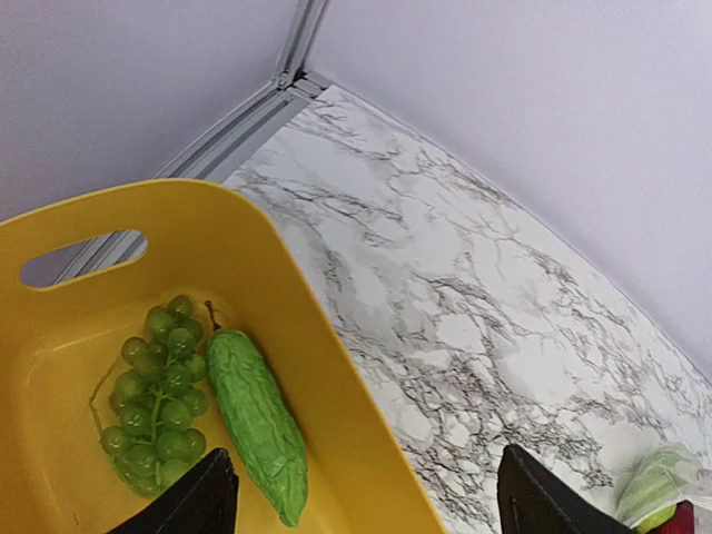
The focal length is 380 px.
**Question:** Depth of point (592,366) from the viewer (centimetres)?
**Answer:** 41.2

**Question:** What's the distance to point (357,76) from the camera position (centimetres)?
**Answer:** 46.8

**Question:** If I'm looking through this camera, how far away is point (483,207) (centimetres)?
**Answer:** 45.7

**Question:** Which has the lower depth value, point (265,108) or point (676,299)?
**Answer:** point (265,108)

**Question:** Camera-to-point (404,186) range (centimetres)?
**Answer:** 41.6

**Question:** Please report the distance between the lens and point (611,344). Measure in centimetres.
**Answer:** 45.0

